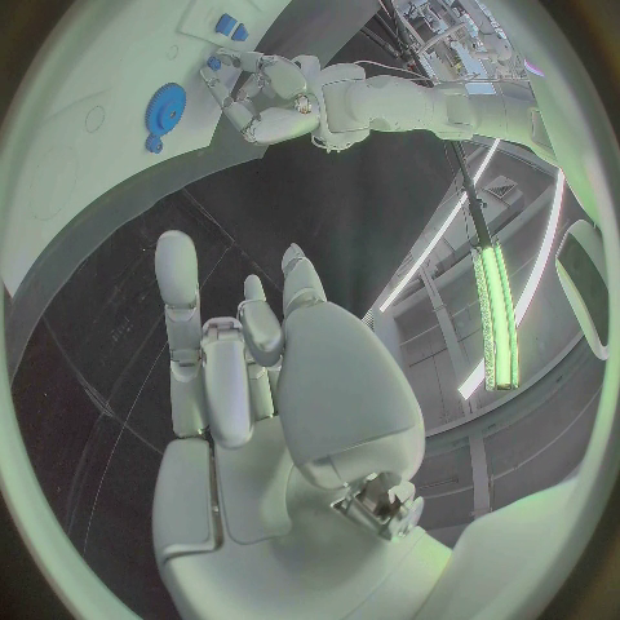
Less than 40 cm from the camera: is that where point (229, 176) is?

no

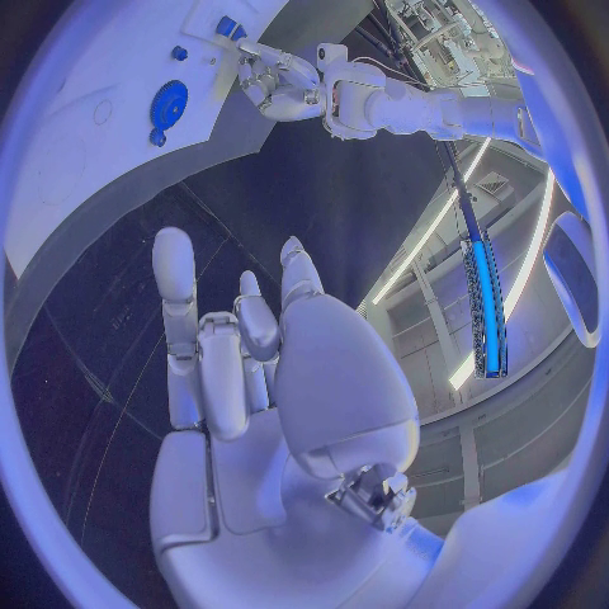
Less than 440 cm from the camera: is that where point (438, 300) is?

yes

